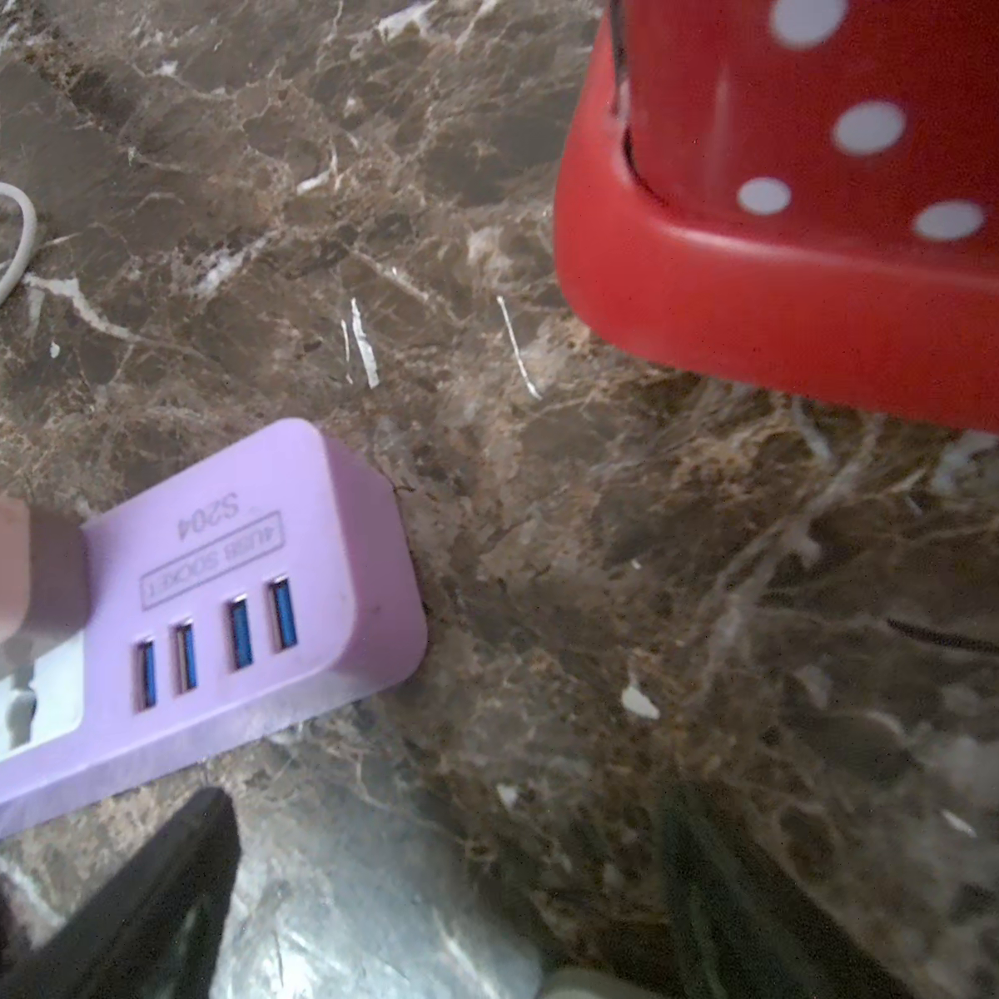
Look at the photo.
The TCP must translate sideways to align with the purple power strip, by 1.4 inches to the left.
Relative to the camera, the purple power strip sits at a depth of 4.0 inches.
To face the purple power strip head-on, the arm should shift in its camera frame up.
